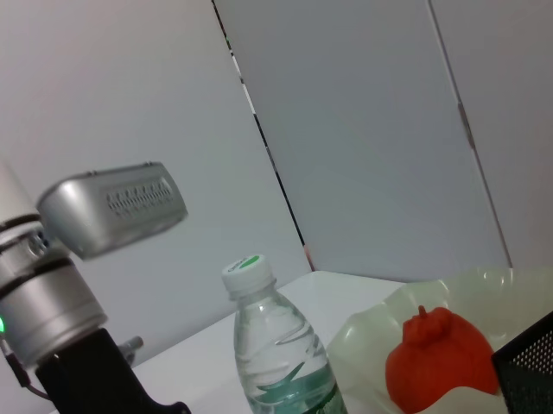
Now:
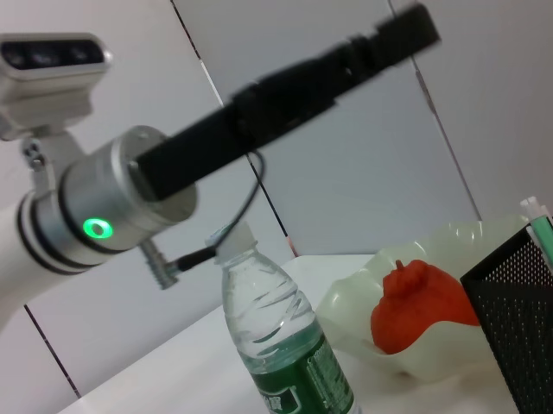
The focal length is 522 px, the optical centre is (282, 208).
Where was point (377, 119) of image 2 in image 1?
[411, 147]
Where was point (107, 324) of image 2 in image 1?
[117, 322]
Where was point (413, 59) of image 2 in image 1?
[456, 89]
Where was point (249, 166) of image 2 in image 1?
[274, 175]
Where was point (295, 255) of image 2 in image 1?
[312, 268]
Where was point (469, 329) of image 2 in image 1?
[492, 398]
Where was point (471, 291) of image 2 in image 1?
[500, 371]
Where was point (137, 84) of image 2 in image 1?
[170, 83]
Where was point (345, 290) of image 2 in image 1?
[361, 325]
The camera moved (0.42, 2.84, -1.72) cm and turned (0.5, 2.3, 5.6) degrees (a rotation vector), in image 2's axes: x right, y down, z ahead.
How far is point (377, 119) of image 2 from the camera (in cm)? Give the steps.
Match in image 1: (411, 147)
Lens distortion: small
Corrected for the turn = (411, 147) rotated by (-0.5, -2.3, -5.6) degrees = (383, 141)
Parallax in y = 141 - 119 = 22 px
Pixels from centre = 141 - 208 = -67 px
Depth = (focal length * move down - pixels from centre * move ahead) / parallax = (522 * 2.84 - (-67) * (-1.72)) / 22 = (1482.48 - 115.24) / 22 = 1367.24 / 22 = 62.1 cm
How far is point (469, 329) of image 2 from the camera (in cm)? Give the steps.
Match in image 1: (492, 398)
Lens distortion: small
Corrected for the turn = (492, 398) rotated by (-0.5, -2.3, -5.6) degrees = (486, 380)
Parallax in y = 380 - 329 = 51 px
Pixels from centre = 380 - 208 = 172 px
Depth = (focal length * move down - pixels from centre * move ahead) / parallax = (522 * 2.84 - 172 * (-1.72)) / 51 = (1482.48 - (-295.84)) / 51 = 1778.32 / 51 = 34.9 cm
